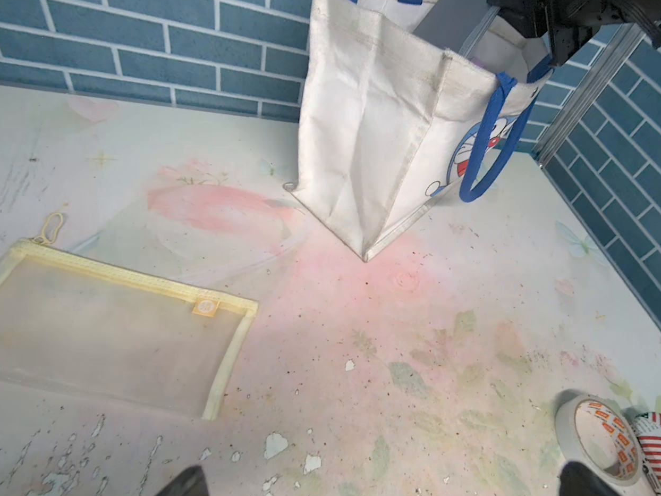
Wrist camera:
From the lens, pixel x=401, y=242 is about 49.4 cm away.
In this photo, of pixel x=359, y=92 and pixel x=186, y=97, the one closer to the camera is pixel x=359, y=92.
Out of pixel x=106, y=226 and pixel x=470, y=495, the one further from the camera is pixel x=106, y=226.
